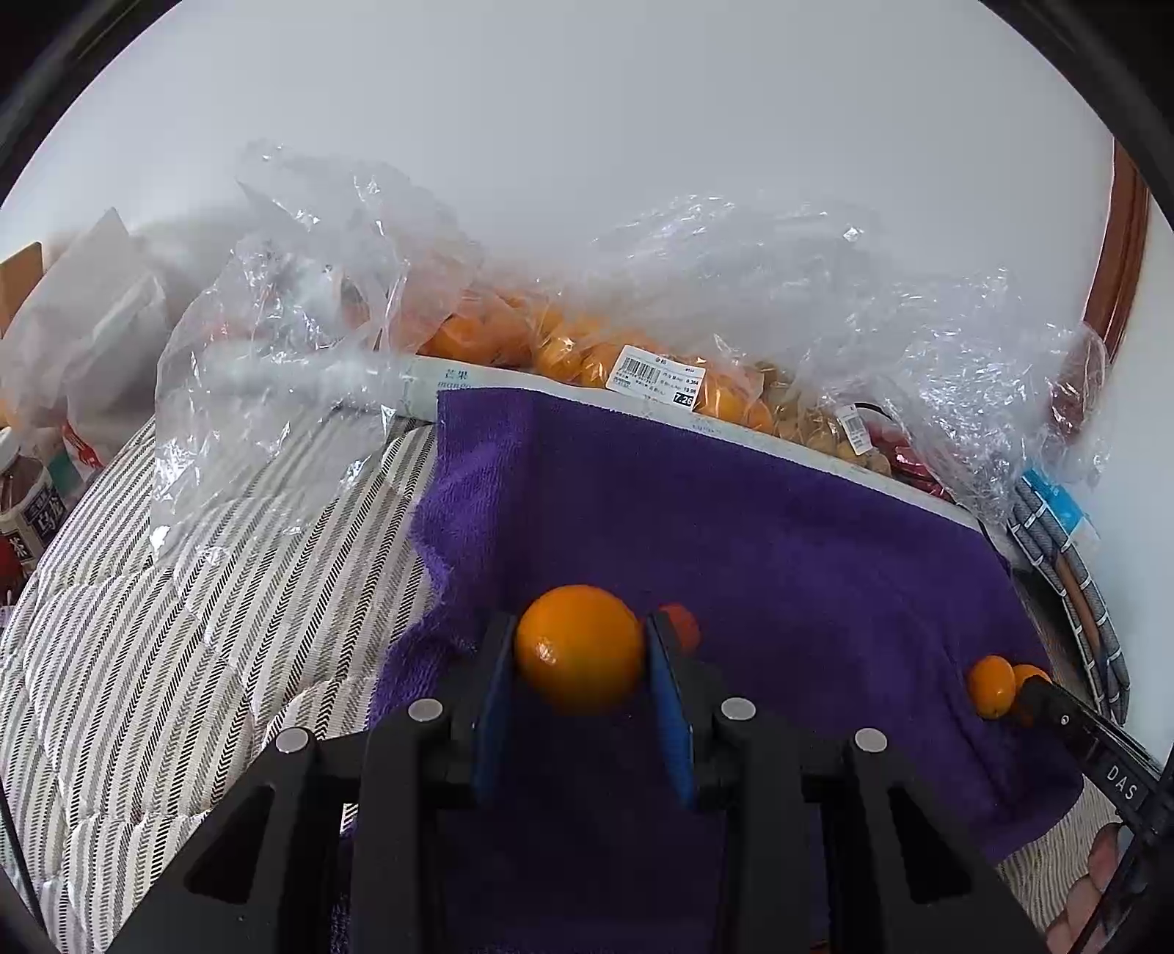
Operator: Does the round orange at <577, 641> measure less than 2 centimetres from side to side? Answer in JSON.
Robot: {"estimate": false}
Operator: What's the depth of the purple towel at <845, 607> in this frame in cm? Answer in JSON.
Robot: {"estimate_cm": 19.0}
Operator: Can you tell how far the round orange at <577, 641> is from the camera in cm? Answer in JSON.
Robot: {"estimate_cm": 10.3}
